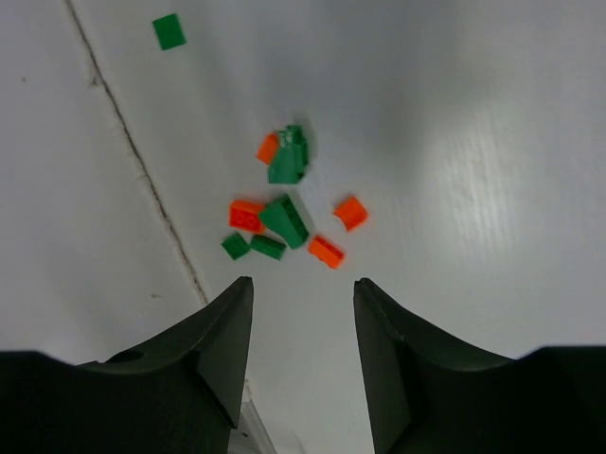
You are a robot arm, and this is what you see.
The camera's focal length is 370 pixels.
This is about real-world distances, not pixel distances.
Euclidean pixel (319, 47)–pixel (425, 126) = 2.8 inches
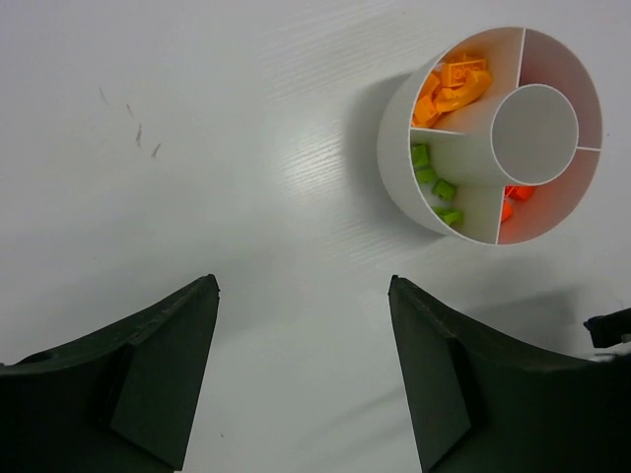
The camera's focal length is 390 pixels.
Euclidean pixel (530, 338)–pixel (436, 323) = 14.4 inches
